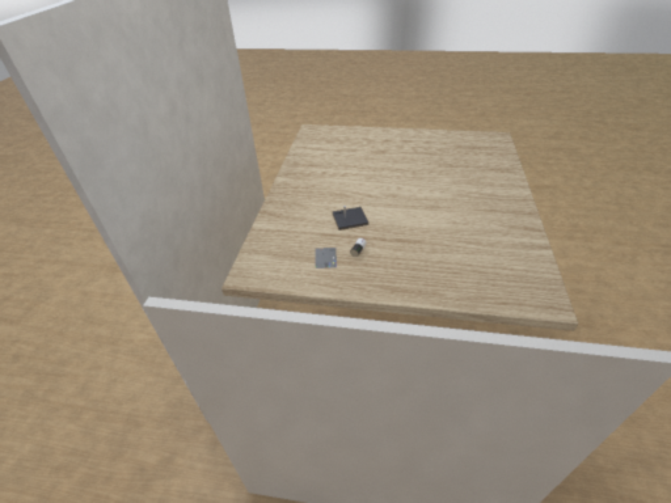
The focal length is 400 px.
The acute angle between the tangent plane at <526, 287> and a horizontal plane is 0°.
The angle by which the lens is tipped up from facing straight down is 47°.
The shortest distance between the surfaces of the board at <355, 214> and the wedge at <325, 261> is 87 mm.
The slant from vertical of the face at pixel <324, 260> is 77°.
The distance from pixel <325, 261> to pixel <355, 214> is 208 mm.
